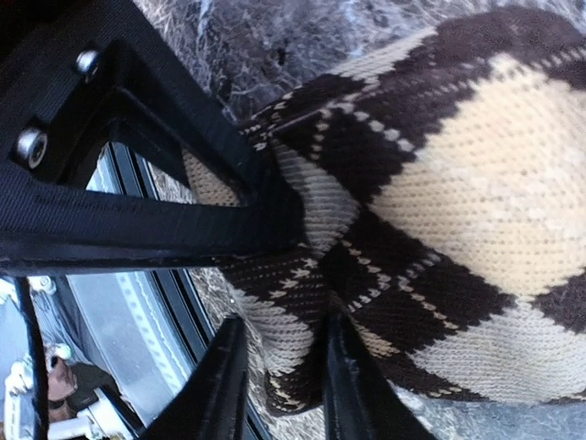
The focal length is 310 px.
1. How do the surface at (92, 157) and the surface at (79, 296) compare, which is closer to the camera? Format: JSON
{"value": "surface at (92, 157)"}
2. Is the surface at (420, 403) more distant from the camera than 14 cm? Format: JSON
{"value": false}
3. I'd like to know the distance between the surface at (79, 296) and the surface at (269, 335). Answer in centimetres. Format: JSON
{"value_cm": 51.9}
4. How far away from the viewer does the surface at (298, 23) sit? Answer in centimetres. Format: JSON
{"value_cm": 7.4}
